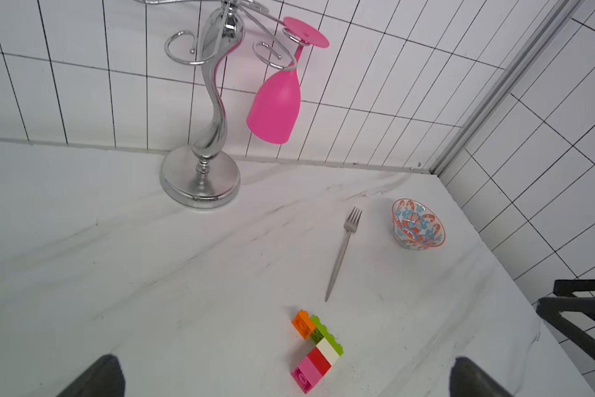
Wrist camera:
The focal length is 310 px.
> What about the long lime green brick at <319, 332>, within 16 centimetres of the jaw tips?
no
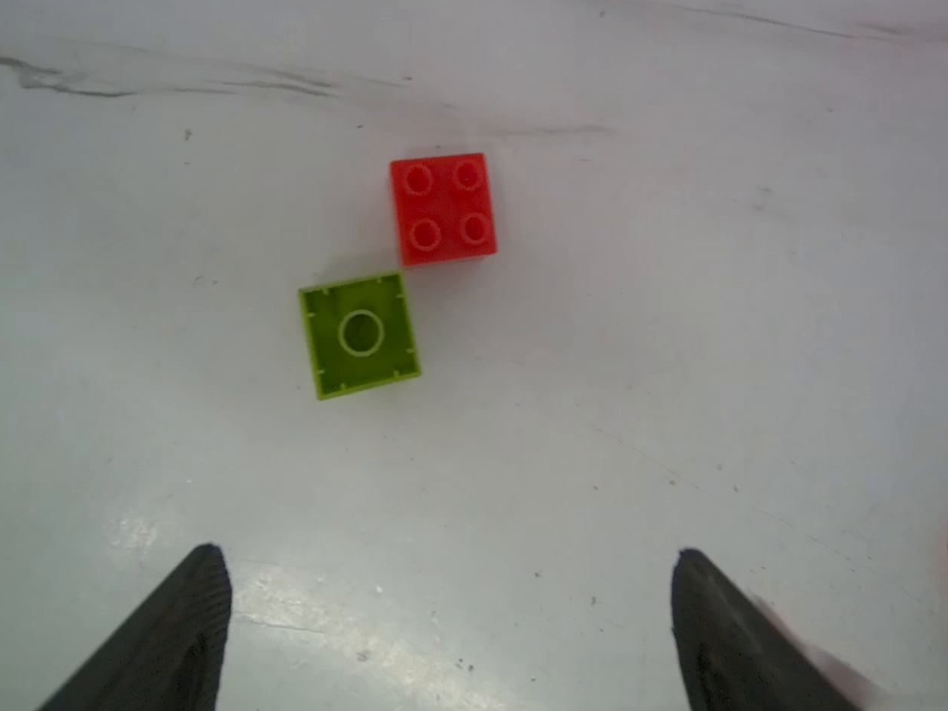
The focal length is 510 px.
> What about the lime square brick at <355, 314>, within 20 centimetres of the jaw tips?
yes
